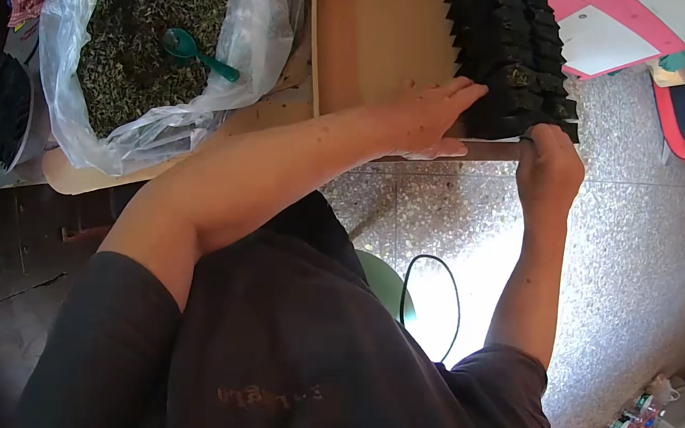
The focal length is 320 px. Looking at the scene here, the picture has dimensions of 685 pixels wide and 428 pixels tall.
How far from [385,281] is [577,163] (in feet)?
1.14

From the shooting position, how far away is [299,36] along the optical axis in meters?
0.37

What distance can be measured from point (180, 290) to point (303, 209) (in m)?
0.30

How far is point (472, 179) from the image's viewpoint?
3.300 feet

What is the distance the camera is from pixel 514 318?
0.31m

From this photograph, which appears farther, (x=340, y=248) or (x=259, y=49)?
(x=340, y=248)

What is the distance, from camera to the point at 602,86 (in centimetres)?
108.4

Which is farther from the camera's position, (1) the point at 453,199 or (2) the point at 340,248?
(1) the point at 453,199

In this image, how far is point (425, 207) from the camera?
99.9cm

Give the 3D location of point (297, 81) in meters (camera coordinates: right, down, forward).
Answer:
(-0.060, -0.169, 0.385)

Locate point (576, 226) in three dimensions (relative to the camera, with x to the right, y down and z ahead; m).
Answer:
(1.010, 0.070, 1.119)

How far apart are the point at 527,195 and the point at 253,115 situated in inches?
13.20

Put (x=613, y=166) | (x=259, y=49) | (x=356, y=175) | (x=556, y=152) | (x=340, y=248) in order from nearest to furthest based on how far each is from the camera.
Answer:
(x=556, y=152) < (x=259, y=49) < (x=340, y=248) < (x=356, y=175) < (x=613, y=166)

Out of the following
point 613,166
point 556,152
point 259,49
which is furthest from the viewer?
point 613,166

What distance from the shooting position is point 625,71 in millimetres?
1051

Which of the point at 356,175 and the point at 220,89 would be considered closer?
the point at 220,89

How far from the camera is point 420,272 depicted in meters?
1.02

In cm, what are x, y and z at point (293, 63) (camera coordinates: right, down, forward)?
(-6.5, -19.1, 37.6)

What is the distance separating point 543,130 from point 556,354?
1444mm

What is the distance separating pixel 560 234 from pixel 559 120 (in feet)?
0.46

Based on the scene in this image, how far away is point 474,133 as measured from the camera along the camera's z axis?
1.317ft

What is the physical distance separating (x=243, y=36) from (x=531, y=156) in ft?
1.09

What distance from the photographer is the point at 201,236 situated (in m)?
0.22
